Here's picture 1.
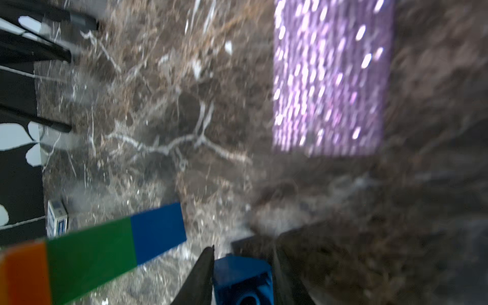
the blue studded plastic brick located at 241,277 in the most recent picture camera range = 0.086 m
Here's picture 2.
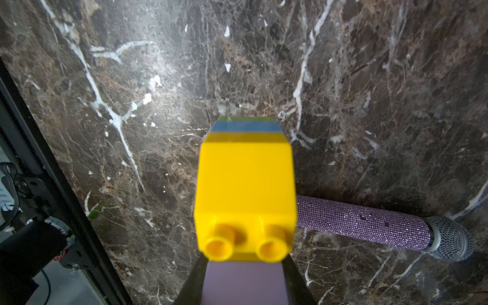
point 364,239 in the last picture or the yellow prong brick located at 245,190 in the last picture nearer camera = The yellow prong brick located at 245,190 in the last picture
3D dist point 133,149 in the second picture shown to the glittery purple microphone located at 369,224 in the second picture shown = 0.310 m
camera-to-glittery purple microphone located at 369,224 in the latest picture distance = 0.206 m
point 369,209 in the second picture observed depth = 0.219 m
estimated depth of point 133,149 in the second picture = 0.229 m
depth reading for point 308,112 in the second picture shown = 0.193 m
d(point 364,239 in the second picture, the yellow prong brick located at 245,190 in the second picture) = 0.239 m
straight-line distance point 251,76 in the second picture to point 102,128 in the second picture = 0.198 m
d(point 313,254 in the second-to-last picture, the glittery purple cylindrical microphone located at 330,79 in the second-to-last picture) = 0.079 m
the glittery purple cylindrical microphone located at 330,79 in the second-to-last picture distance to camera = 0.078 m
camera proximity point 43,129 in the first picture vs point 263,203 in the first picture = Point 263,203 in the first picture
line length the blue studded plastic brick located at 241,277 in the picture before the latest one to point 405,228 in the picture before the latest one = 0.073 m
